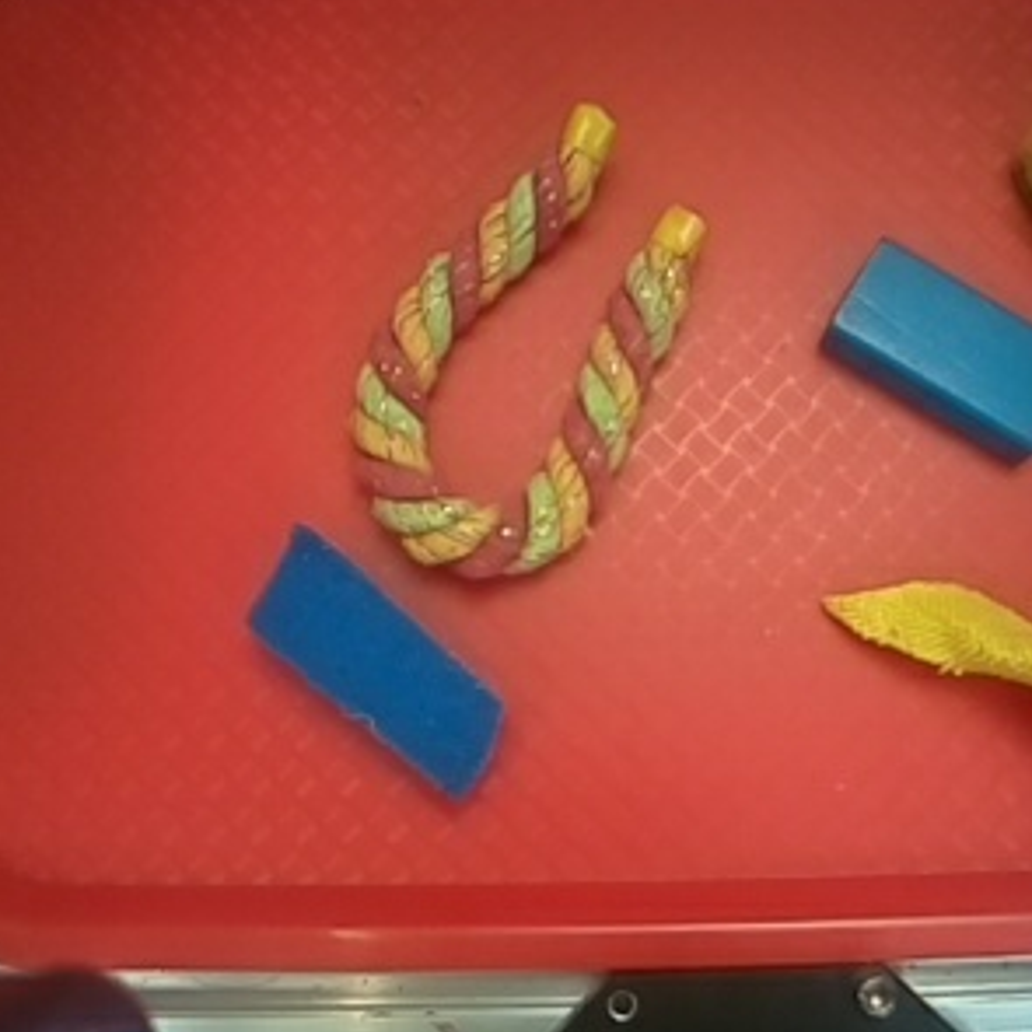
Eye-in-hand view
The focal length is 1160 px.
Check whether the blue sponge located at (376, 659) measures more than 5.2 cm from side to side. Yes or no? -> No.
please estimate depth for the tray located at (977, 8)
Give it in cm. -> 30.1 cm.
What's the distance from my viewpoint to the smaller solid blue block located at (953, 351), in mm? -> 280 mm.
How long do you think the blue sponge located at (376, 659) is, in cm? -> 6.6 cm.
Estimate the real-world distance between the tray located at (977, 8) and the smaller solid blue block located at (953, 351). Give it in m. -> 0.100 m.
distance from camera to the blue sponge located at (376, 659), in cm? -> 26.4 cm.
